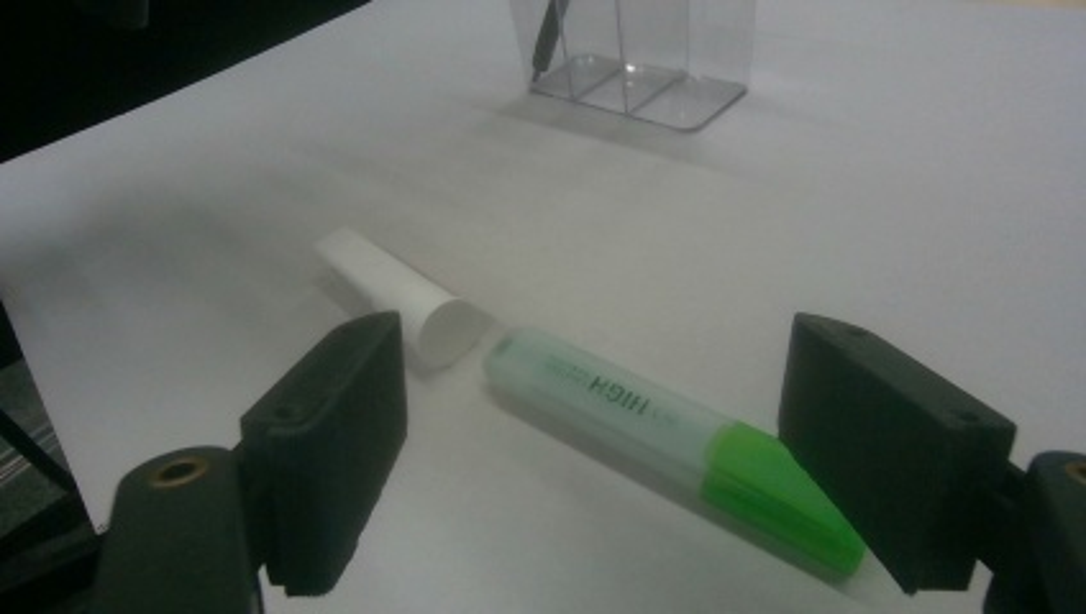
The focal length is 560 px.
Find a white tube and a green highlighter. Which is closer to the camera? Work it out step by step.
White tube: pixel (393, 292), depth ≈ 21.0 cm
Green highlighter: pixel (641, 423), depth ≈ 16.2 cm
Compare the depths: 16.2 < 21.0
Closer: green highlighter
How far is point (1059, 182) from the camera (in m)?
0.220
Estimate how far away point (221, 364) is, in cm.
23.2
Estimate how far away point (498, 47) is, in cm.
42.2
